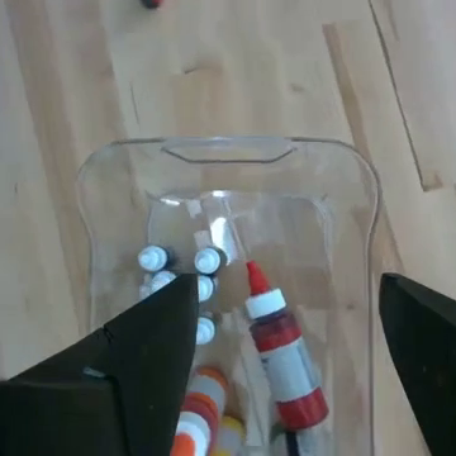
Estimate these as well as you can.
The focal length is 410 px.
To widen the gap from the red bottle, which vertical direction should the gripper move in the picture?
(A) down
(B) up
B
Which horizontal direction in the frame should the gripper slide to get away from the pointed red cap seen at x=259, y=285?
(A) left
(B) right
B
Would advancing the gripper 0.2 m along its pointing direction leave the fingertips short of the point level with the red bottle?
(A) No
(B) Yes
A
Could you work out how the red bottle seen at x=276, y=333 must move to reach the pointed red cap seen at x=259, y=285, in terms of the camera's left/right, up/down and forward/back?
(A) 0.012 m to the left, 0.031 m down and 0.013 m forward
(B) 0.012 m to the left, 0.031 m up and 0.013 m forward
B
